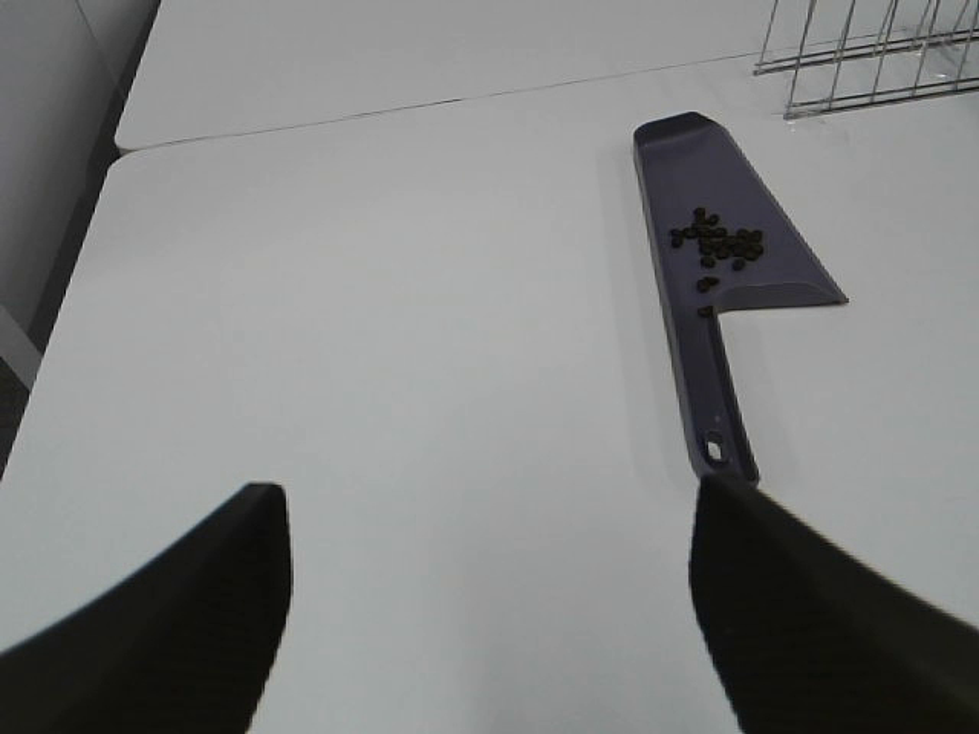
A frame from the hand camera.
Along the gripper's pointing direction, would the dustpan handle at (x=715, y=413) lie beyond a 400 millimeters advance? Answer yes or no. No
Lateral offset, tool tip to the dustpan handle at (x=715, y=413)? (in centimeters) 13.0 centimeters to the right
